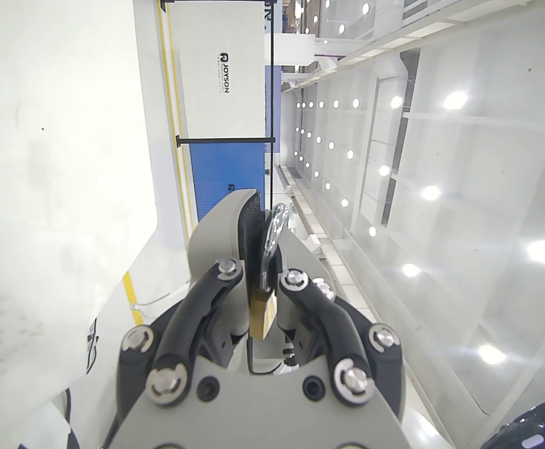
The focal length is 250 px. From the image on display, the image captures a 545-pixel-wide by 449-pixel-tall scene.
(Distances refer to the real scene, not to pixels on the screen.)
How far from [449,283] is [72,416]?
8491mm

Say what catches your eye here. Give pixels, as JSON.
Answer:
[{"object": "padlock", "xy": [262, 313]}]

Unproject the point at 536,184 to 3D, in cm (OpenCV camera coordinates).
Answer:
(587.6, -86.5, 523.1)

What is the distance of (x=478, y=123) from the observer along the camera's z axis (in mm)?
6253

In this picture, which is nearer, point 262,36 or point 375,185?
point 262,36

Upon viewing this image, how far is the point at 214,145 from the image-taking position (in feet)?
9.858

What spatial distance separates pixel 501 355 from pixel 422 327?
2059 millimetres

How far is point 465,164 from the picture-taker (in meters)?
6.664

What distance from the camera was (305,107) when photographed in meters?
11.141

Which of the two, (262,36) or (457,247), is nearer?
(262,36)

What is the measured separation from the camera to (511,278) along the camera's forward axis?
18.917ft

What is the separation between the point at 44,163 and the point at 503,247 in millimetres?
8170

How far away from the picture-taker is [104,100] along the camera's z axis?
0.381 m

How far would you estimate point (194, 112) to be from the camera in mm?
2817

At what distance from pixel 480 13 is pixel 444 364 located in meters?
9.300

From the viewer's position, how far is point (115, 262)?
17.27 inches

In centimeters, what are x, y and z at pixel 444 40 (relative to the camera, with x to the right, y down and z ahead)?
(501.0, -533.6, 675.7)

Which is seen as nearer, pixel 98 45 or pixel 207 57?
pixel 98 45
